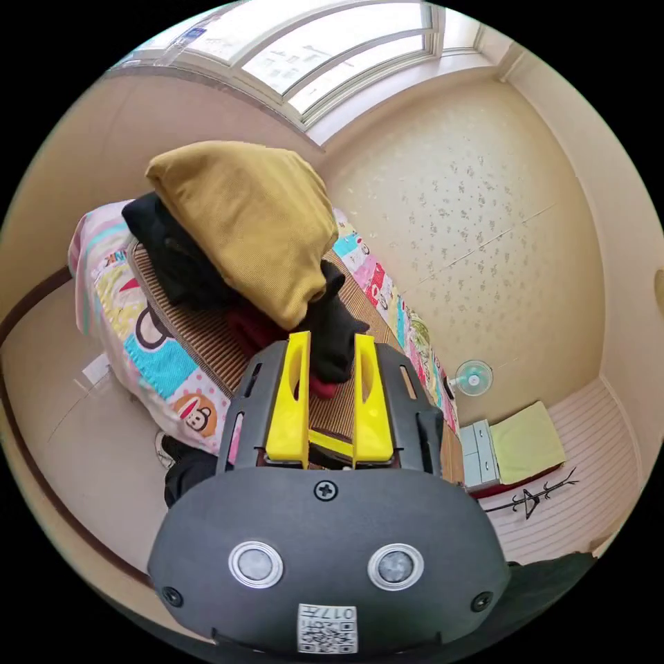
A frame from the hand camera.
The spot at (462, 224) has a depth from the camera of 148 centimetres.
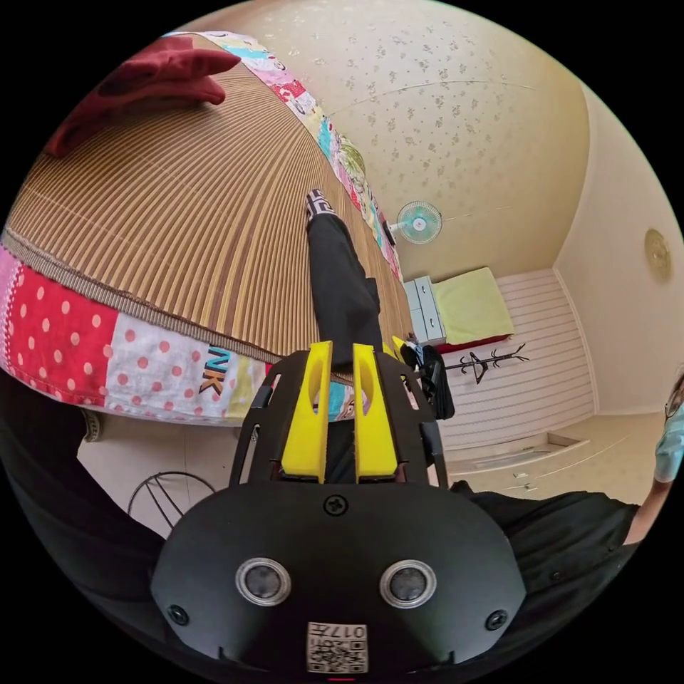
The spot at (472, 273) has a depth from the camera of 273 centimetres.
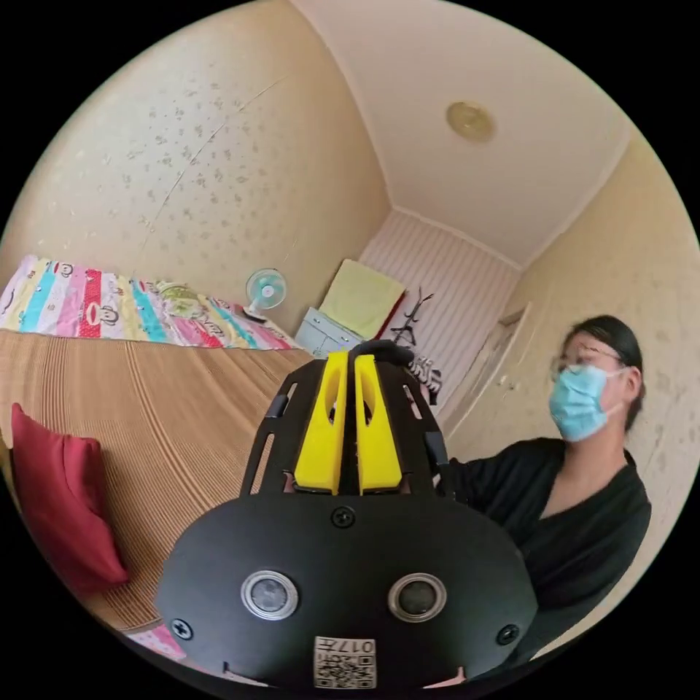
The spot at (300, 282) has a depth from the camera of 280 centimetres.
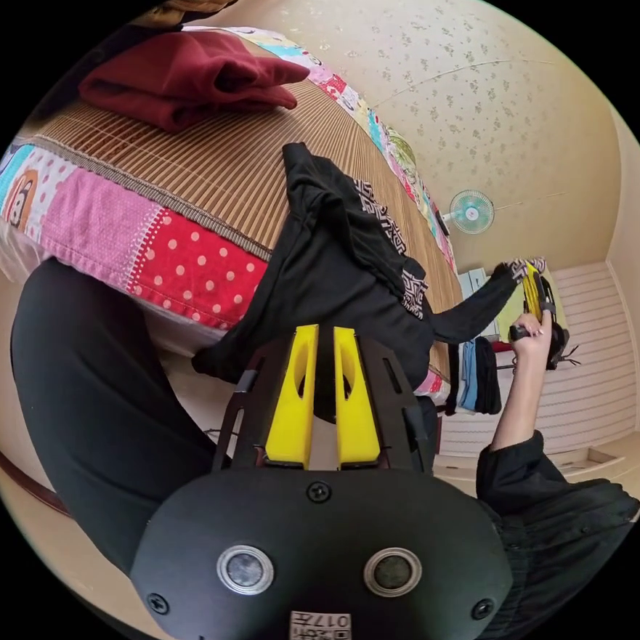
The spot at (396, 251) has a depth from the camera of 51 centimetres.
